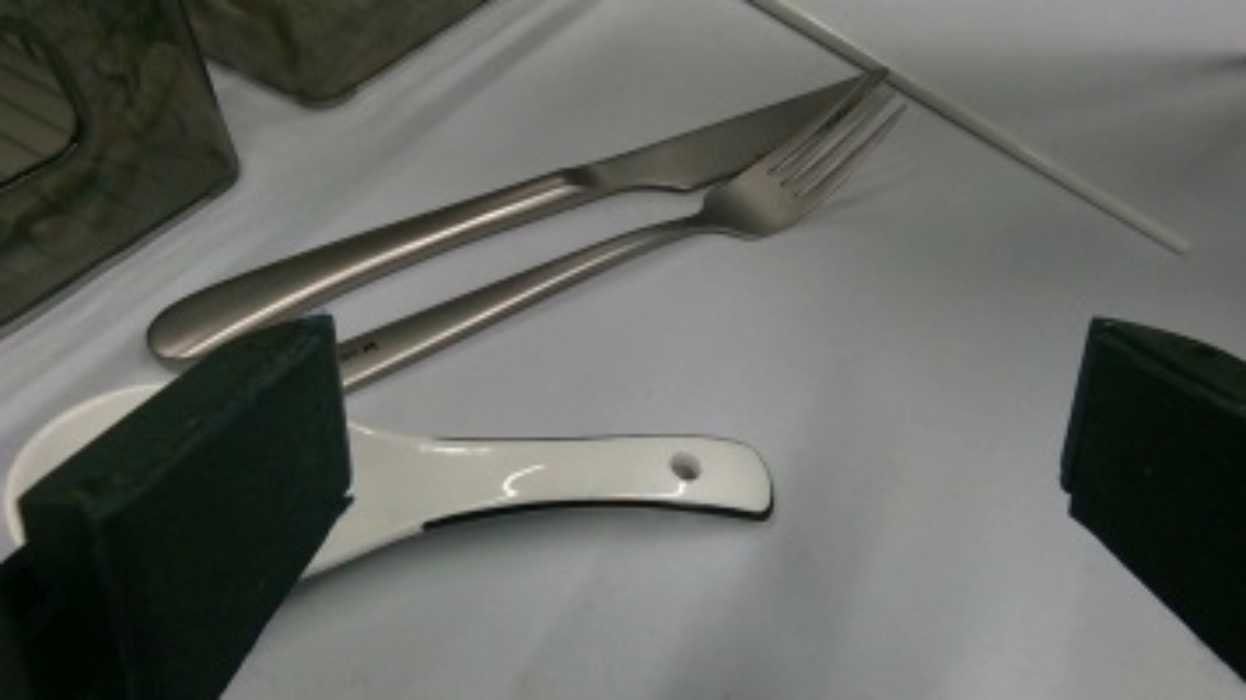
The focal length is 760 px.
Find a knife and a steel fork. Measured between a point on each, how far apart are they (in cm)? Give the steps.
Knife: pixel (680, 162), depth: about 22.4 cm
Steel fork: pixel (778, 190), depth: about 22.1 cm
Difference in the image plane: about 3.0 cm
Depth difference = 22.4 - 22.1 = 0.3 cm
Distance = sqrt(difference in the image plane^2 + depth difference^2) = sqrt(3.0^2 + 0.3^2) = 3.0 cm
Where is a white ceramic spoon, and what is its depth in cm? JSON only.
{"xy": [428, 481], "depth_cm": 15.2}
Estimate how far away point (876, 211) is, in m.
0.221
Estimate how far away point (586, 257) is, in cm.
19.7
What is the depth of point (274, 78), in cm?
23.0
